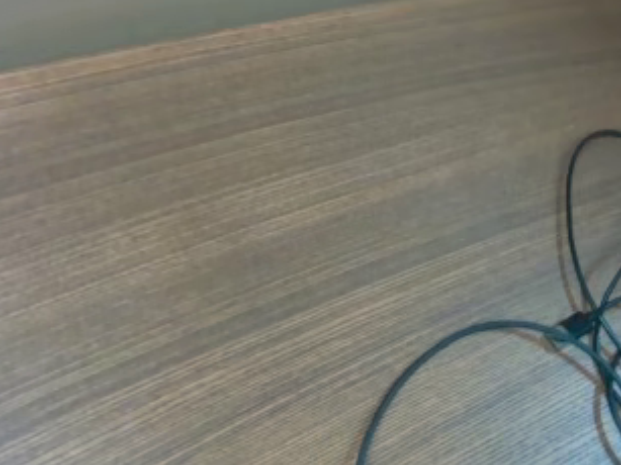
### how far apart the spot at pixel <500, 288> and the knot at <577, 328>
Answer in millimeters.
Looks like 56 mm.

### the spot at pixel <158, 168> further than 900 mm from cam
No

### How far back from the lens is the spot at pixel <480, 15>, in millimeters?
About 571 mm.

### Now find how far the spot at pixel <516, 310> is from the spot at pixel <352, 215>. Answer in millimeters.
Around 124 mm.

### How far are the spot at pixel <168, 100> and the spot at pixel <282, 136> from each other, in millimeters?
I get 79 mm.

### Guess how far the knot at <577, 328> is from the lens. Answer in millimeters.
Around 407 mm.

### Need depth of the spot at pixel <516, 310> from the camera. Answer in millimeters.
Estimated at 413 mm.

